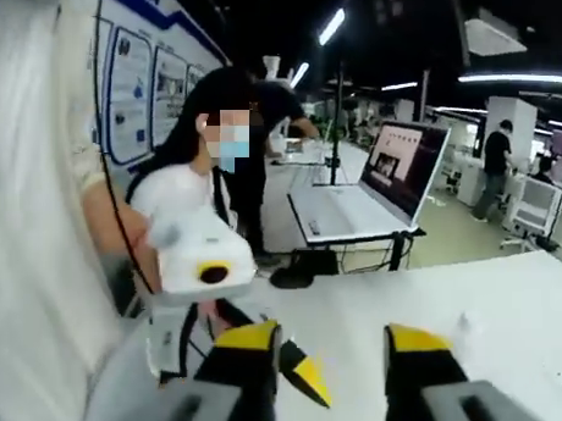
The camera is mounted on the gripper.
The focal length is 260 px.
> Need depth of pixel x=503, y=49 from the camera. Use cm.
approx. 177 cm
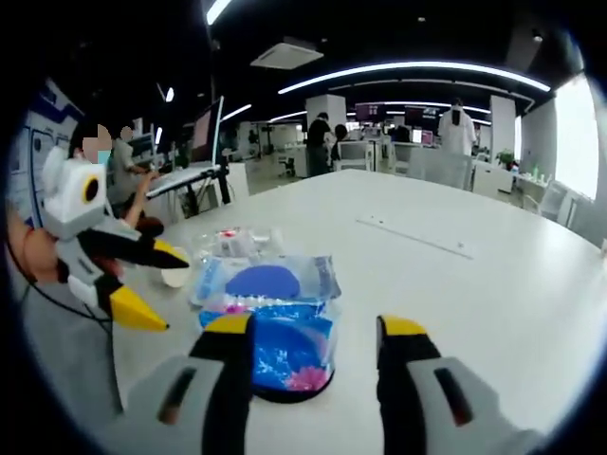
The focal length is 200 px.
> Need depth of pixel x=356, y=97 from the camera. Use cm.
approx. 498 cm
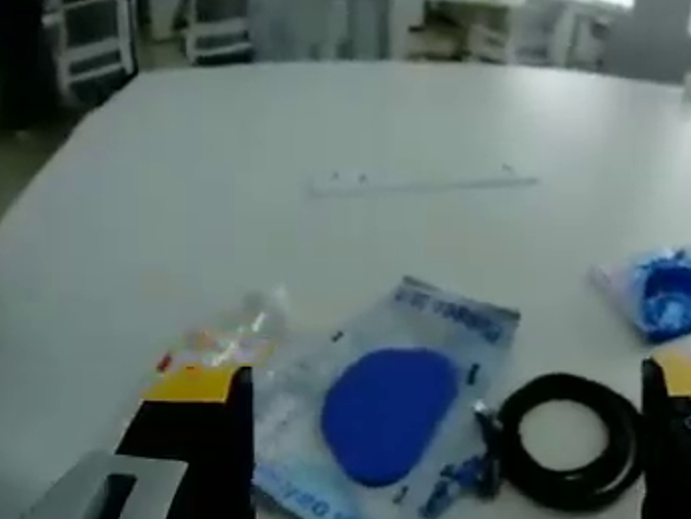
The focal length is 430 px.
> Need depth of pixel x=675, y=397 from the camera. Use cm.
approx. 7 cm
